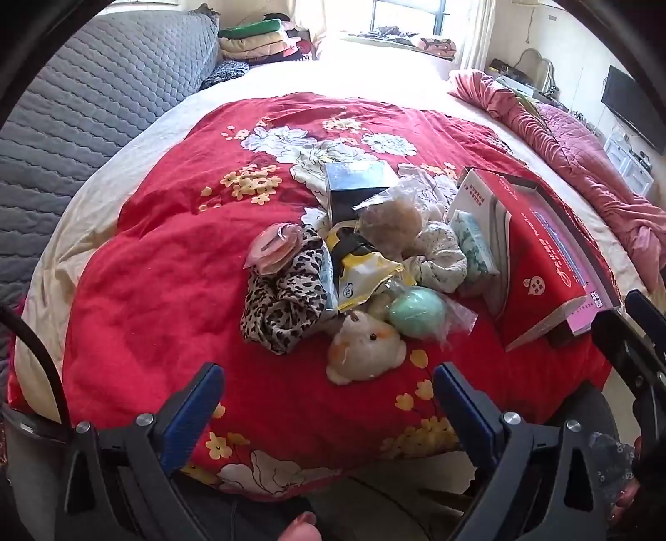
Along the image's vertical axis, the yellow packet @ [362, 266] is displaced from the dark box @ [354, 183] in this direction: down.
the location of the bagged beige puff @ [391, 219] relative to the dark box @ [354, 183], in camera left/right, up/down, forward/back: 2.9 cm right, 4.3 cm down and 2.5 cm back
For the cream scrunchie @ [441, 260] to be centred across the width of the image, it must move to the left.
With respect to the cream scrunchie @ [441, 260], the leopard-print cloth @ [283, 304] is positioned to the left in the frame.
